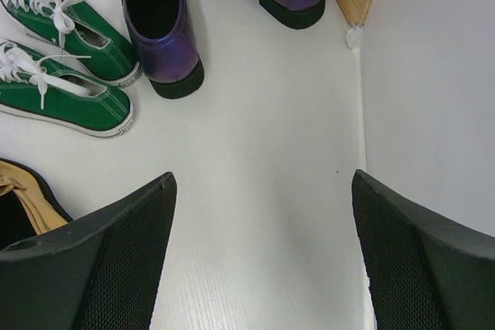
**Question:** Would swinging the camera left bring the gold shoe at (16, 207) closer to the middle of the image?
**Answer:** yes

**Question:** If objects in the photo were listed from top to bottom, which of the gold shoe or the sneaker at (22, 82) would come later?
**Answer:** the gold shoe

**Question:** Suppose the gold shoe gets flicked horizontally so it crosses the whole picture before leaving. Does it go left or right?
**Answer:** right

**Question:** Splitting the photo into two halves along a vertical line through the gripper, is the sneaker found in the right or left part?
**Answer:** left

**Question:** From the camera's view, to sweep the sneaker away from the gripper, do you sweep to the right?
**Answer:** no

